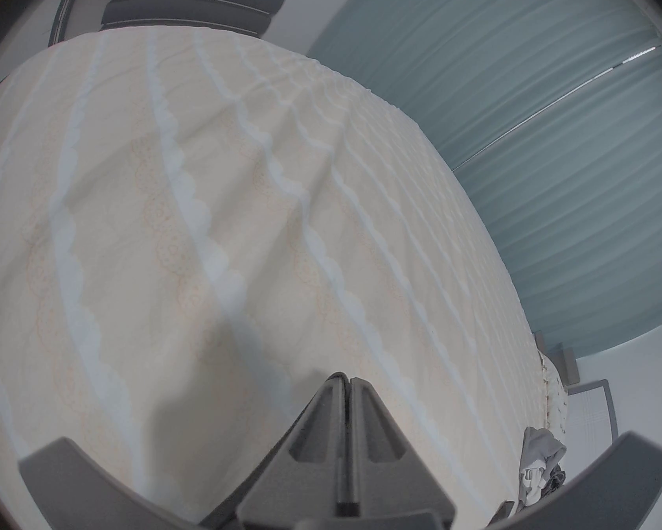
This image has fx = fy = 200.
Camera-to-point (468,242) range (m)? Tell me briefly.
The camera is 0.450 m from point (468,242).
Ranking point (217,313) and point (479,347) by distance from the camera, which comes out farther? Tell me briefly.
Point (479,347) is deeper.
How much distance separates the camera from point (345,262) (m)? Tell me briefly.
Estimated at 0.165 m.
